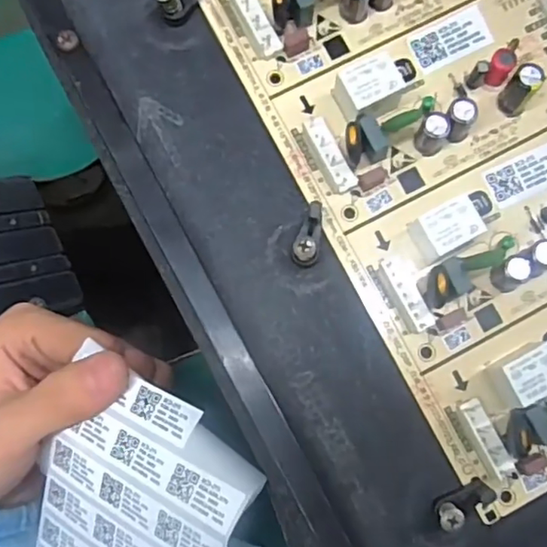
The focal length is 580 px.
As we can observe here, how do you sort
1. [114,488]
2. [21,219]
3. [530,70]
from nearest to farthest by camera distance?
1. [530,70]
2. [114,488]
3. [21,219]

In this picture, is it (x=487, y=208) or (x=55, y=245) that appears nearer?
(x=487, y=208)

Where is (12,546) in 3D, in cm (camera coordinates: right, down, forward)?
(-11.8, 12.5, 26.2)

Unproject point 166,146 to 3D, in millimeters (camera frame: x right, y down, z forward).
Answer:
(-37, -44, 214)

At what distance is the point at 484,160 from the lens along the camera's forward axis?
21.0 cm

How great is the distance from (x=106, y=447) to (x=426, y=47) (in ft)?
0.632

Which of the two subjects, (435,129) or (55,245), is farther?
(55,245)

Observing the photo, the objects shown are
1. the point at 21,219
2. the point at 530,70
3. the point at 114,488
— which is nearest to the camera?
the point at 530,70

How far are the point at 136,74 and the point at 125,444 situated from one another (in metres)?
0.136

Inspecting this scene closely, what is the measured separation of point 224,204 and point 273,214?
0.018 m

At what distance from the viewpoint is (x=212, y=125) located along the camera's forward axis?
8.48 inches

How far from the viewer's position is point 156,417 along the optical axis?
0.710ft

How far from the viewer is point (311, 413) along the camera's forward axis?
0.195 meters

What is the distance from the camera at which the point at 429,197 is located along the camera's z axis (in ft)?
0.680

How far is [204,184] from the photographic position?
8.32 inches

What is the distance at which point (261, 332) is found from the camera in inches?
7.92

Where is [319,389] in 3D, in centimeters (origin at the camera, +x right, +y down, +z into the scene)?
(1.6, 4.1, 19.7)

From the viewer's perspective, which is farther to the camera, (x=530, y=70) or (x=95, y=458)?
(x=95, y=458)

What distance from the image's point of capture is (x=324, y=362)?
19.8 centimetres

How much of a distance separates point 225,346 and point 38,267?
164 mm

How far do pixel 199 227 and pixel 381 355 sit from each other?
0.078m

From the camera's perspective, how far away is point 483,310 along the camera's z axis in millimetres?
200

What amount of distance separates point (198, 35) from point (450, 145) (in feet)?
0.326
